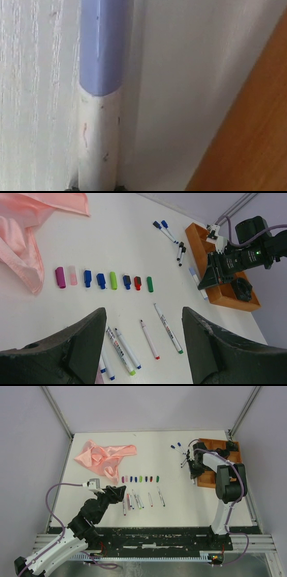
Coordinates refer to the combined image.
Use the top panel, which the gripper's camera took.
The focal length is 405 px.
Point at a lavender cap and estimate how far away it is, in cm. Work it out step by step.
Position in the image: (103, 34)
Edge pixels: (80, 35), (126, 36)
Span in the image = √((126 - 80)² + (36 - 35)²) = 46 px
Real span ≈ 1.3 cm
Distance from the camera = focal length · real span / span in the image = 405 · 1.3 / 46 = 11.4 cm
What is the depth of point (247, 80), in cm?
12.2
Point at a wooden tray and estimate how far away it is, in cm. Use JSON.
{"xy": [267, 137], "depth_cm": 10.2}
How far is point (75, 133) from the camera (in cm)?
13.6
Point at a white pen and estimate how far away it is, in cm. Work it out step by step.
Position in the image: (100, 143)
Edge pixels: (78, 133), (119, 134)
Span in the image = √((119 - 78)² + (134 - 133)²) = 41 px
Real span ≈ 1.3 cm
Distance from the camera = focal length · real span / span in the image = 405 · 1.3 / 41 = 12.8 cm
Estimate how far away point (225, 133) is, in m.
0.127
